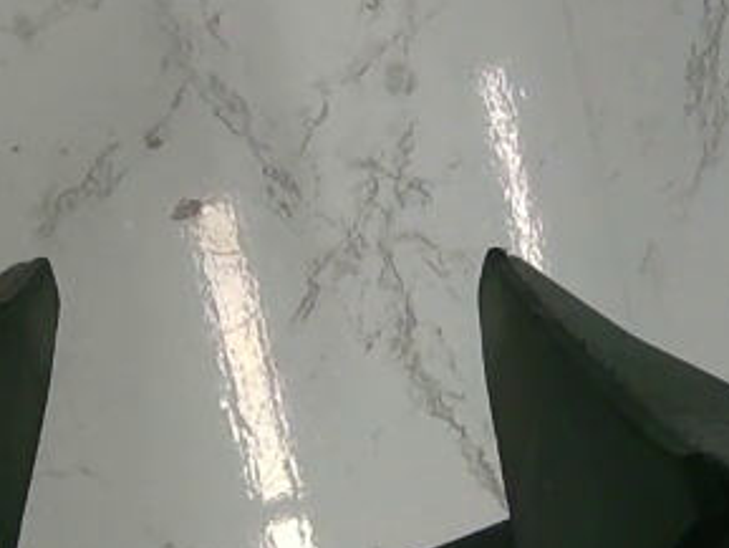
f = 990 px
How far from the camera would you say the surface at x=462, y=284 is? Report lengths in m. 0.373 metres
Camera distance of the surface at x=699, y=172? Report lengths in m. 0.420 metres
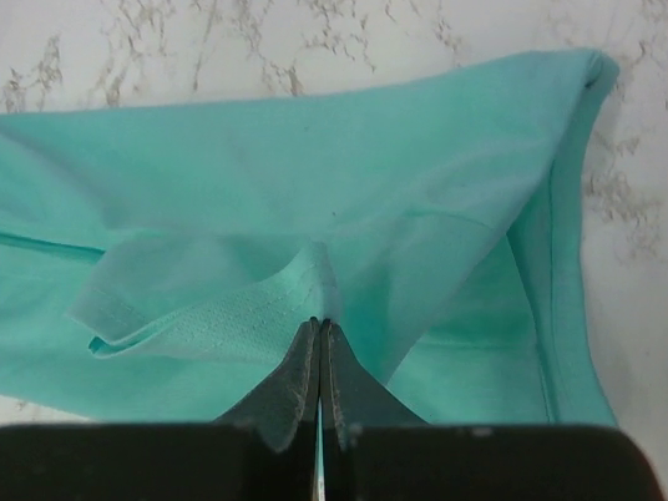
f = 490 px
How far from the camera would you say the surface at x=196, y=196 is? Report lengths in m. 0.315 metres
Camera distance of the surface at x=251, y=95? Report lengths in m. 0.321 metres
